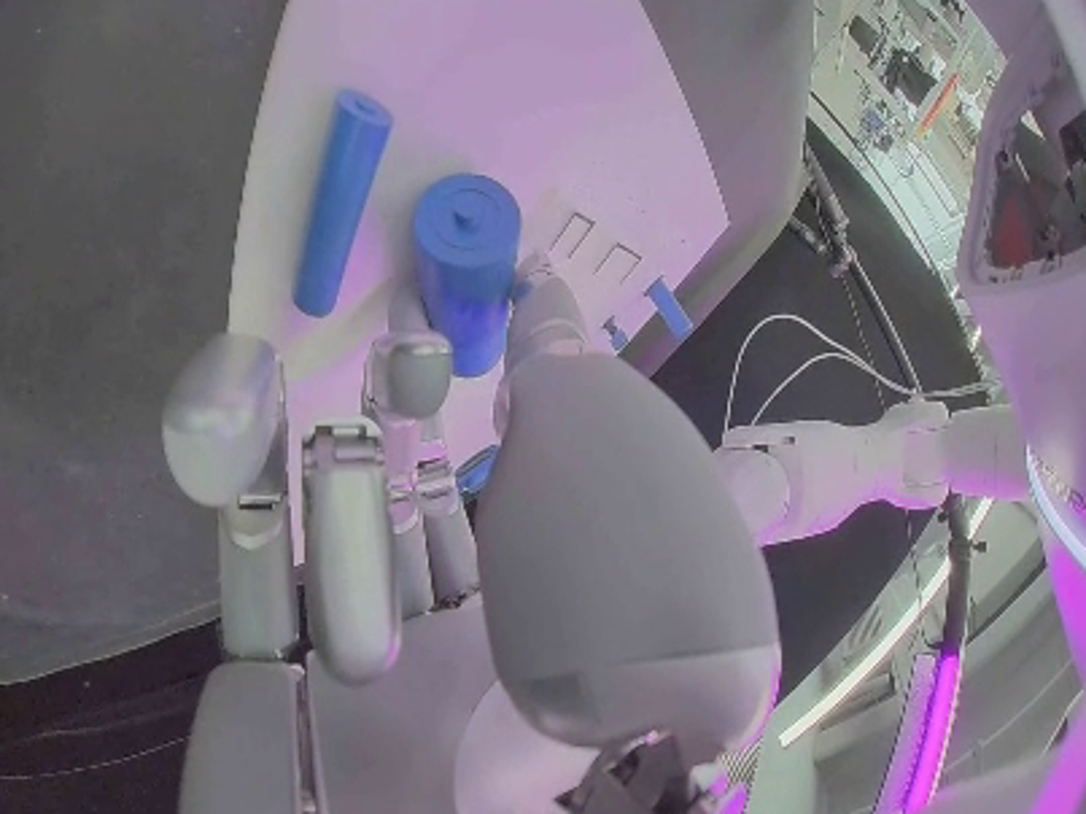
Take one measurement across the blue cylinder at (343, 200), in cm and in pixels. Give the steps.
Real size ≈ 5.0 cm
Edges: (318, 317), (366, 99)
Size in pixels = √((366 − 318)² + (317 − 99)²) = 223 px
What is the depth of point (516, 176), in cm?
12.6
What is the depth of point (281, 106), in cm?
6.6
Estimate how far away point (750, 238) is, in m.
0.420
